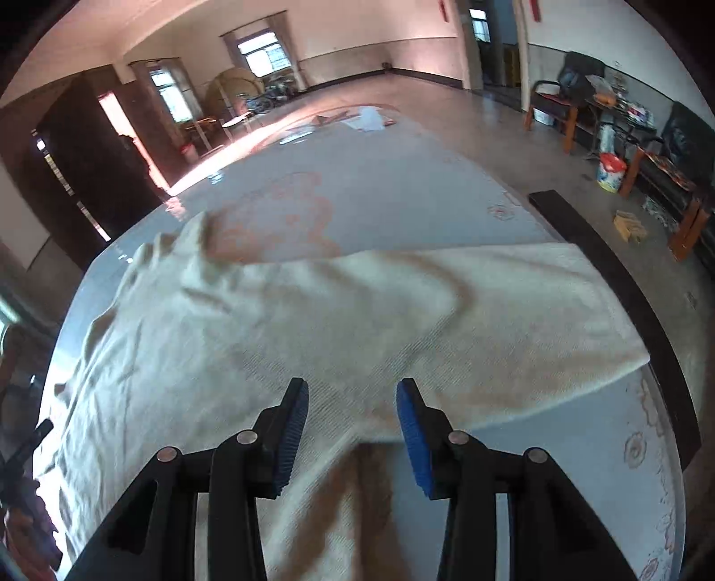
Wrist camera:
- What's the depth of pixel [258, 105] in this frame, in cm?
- 449.0 cm.
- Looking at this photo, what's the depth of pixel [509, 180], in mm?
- 1471 mm.
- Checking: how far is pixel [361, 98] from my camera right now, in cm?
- 352.5 cm.
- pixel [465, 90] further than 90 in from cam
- Yes.
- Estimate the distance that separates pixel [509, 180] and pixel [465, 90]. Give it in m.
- 3.317 m.
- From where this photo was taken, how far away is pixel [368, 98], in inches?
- 136.6 in.
